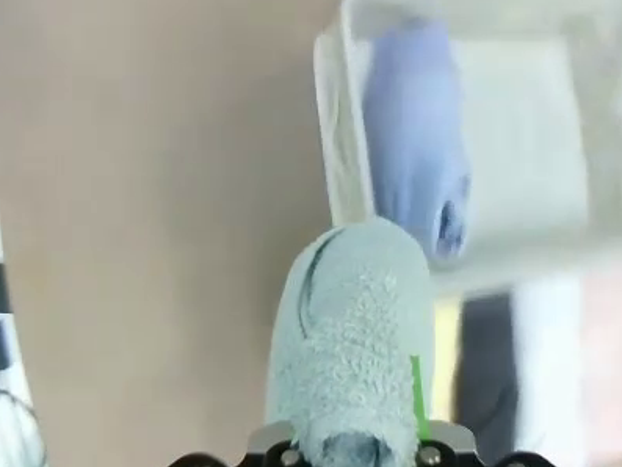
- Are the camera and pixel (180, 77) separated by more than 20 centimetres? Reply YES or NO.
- YES.
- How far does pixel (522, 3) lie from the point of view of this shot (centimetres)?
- I'd estimate 42.8 centimetres.
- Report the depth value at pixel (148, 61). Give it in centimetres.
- It's 49.3 centimetres away.
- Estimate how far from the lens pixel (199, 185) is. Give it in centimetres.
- The camera is 50.3 centimetres from pixel (199, 185).
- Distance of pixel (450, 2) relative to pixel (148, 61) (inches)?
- Around 10.7 inches.
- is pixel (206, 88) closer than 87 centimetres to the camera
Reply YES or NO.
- YES.
